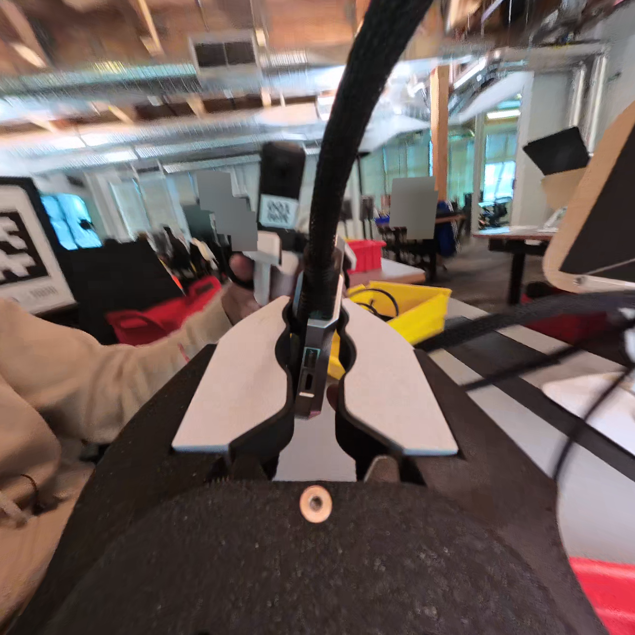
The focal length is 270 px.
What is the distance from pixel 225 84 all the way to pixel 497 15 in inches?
141.32

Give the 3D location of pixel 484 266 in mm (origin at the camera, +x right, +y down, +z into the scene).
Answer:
(2564, -789, 4086)

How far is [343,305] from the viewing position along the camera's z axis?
0.118 metres

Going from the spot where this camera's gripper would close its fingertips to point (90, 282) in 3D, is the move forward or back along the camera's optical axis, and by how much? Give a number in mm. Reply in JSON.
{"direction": "forward", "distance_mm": 835}

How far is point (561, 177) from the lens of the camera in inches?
62.85

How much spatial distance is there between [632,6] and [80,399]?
6157mm

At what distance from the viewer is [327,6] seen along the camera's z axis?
10.797 ft

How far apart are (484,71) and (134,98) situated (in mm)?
4275

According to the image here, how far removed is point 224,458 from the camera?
0.203 ft

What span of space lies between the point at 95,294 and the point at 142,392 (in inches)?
33.58

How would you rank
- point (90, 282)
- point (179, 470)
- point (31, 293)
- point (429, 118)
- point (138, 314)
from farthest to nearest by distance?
point (429, 118)
point (90, 282)
point (138, 314)
point (31, 293)
point (179, 470)

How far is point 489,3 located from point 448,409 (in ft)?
16.858

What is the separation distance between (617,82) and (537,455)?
569.1 cm

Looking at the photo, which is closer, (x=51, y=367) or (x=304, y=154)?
(x=304, y=154)

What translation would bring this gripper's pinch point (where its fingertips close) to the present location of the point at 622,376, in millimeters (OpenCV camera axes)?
(439, 92, 238)

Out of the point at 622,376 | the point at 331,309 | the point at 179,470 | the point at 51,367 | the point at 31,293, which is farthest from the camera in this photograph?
the point at 31,293

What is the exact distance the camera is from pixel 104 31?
3.104 m

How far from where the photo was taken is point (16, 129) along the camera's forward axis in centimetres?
439.7

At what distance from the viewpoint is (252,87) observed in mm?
3183

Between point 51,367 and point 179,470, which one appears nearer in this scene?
point 179,470

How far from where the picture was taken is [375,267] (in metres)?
1.066

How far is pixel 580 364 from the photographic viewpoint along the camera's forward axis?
426mm

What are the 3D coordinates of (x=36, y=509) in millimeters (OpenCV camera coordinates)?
(-315, 215, 298)

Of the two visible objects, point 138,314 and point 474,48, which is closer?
point 138,314

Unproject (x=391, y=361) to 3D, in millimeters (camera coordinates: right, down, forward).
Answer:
(25, 15, 89)

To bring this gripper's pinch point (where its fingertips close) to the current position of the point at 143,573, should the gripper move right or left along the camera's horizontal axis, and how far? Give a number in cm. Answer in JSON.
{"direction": "left", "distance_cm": 2.6}

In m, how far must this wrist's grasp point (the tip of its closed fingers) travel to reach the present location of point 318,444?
0.269
